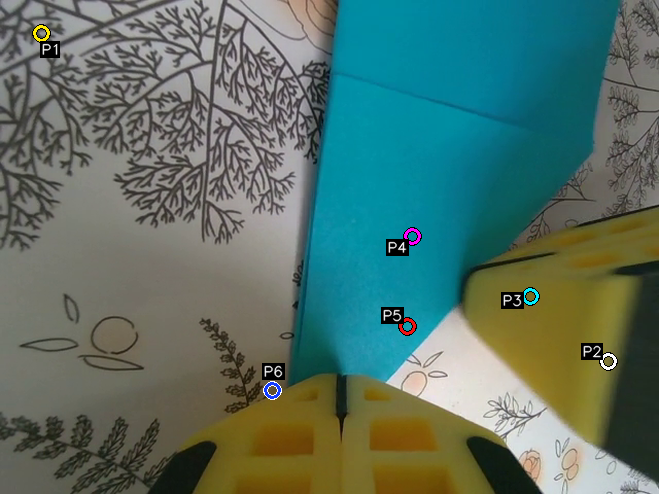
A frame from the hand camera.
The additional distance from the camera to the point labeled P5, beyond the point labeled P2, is 2.8cm.
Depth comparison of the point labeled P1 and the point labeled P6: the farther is the point labeled P6.
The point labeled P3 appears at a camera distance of 8.5cm.
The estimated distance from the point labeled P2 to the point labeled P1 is 11.1cm.
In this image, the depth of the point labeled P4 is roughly 9.8cm.
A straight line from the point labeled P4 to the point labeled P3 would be 2.9cm long.
